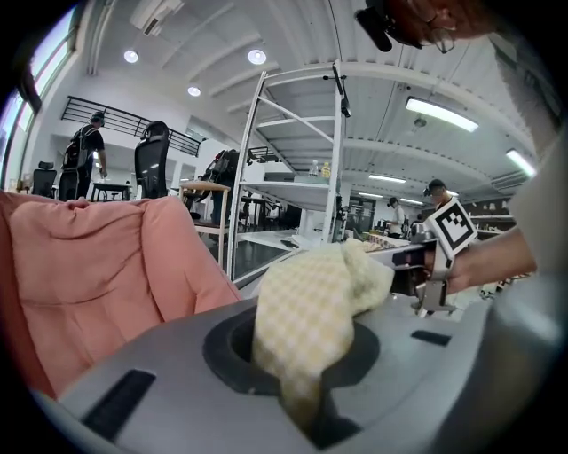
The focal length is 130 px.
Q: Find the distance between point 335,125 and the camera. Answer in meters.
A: 0.587 m
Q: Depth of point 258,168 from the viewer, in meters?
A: 4.172 m
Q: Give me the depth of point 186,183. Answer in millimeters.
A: 734 mm
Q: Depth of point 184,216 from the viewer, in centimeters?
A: 34.0 cm
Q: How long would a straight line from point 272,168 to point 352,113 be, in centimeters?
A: 405.6 cm
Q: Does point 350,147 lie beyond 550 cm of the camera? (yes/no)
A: no
